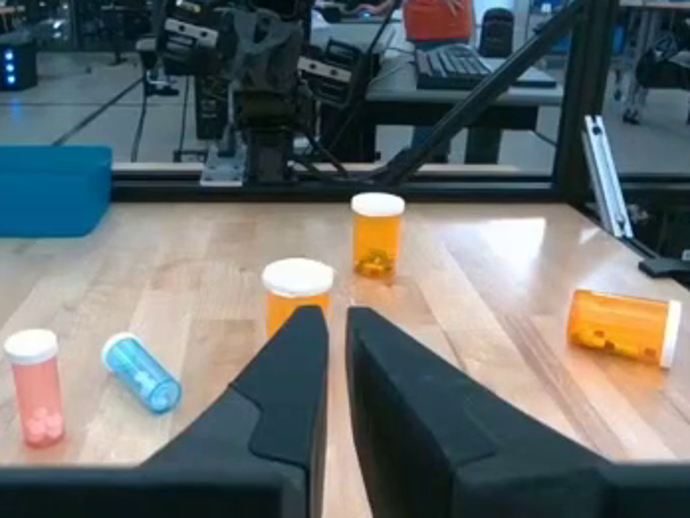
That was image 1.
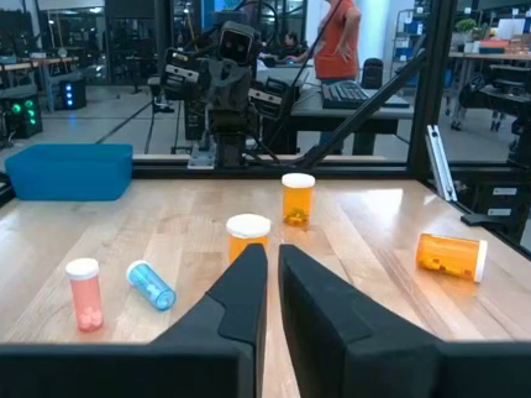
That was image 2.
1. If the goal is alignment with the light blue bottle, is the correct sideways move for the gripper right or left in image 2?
left
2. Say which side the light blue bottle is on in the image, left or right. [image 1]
left
